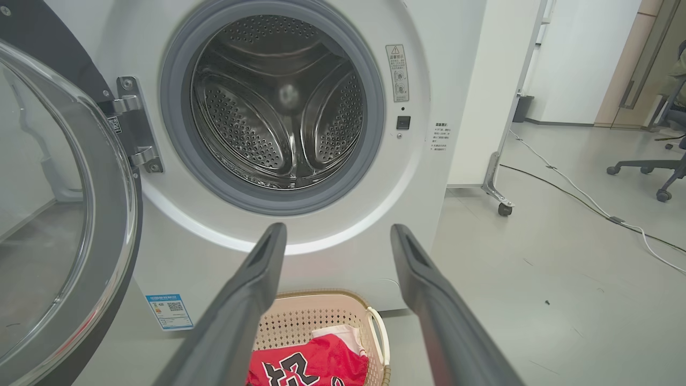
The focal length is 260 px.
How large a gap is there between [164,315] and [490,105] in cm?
119.6

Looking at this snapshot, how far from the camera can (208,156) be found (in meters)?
0.418

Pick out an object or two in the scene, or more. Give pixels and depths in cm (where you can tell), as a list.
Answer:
- perforated steel drum (278, 102)
- tall label (396, 72): 37.2 cm

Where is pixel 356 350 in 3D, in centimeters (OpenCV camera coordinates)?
(2.3, 27.5, 49.4)

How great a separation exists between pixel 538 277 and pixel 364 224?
627 millimetres

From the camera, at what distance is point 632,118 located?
236.0 cm

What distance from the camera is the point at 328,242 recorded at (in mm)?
498

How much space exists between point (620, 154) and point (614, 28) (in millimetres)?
1174

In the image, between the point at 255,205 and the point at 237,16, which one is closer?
the point at 237,16

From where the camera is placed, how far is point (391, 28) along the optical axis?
13.19 inches

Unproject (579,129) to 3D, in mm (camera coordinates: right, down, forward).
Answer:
(2376, -773, 2554)

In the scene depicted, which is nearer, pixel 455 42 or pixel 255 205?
pixel 455 42

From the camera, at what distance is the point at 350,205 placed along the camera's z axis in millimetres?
483

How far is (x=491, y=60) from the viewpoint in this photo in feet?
2.933

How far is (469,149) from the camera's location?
1076 millimetres

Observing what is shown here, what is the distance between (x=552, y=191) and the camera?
128.4cm

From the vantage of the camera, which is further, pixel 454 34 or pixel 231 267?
pixel 231 267

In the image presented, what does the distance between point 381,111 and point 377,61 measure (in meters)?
0.071
